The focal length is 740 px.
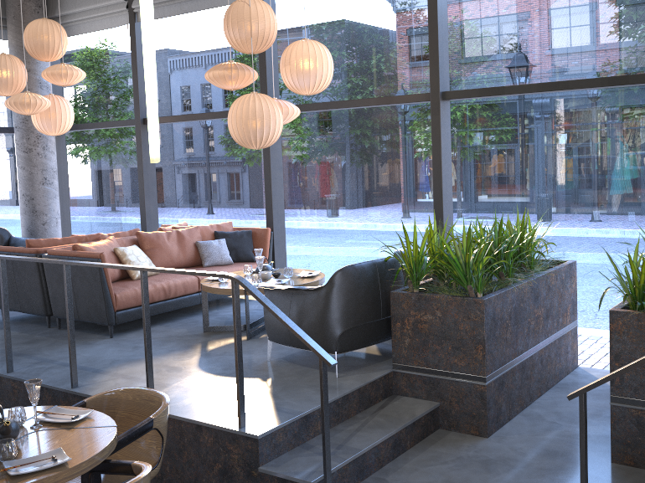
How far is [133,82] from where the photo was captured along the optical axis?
916cm

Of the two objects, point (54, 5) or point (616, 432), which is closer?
point (616, 432)

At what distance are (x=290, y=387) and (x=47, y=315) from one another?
3.13m

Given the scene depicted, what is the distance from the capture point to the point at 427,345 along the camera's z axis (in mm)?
4950

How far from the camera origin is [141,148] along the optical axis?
9.21 metres

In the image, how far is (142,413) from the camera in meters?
4.22

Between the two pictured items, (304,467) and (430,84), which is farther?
(430,84)

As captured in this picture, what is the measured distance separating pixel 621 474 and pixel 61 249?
504 cm

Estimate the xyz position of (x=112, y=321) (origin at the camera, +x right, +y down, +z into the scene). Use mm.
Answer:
(-1777, 673, 6440)

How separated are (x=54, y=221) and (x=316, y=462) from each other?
7102 millimetres

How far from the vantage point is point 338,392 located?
4.70 metres

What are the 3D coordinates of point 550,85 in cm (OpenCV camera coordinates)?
(192, -131, 611)

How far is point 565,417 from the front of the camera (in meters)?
5.05

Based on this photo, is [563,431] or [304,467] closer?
[304,467]

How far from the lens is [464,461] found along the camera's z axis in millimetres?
4426

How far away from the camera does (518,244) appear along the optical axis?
5649 mm

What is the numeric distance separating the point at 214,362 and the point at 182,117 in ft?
13.4

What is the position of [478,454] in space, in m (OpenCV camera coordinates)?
(0.95, 1.29, 4.51)

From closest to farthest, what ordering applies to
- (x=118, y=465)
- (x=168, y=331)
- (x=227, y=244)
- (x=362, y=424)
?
(x=118, y=465) → (x=362, y=424) → (x=168, y=331) → (x=227, y=244)

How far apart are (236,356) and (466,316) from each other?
5.05 feet

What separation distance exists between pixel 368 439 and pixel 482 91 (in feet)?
11.4

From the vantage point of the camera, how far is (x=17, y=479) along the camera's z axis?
3.11m

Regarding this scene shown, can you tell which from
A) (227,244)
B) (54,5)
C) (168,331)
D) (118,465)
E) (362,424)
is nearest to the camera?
(118,465)
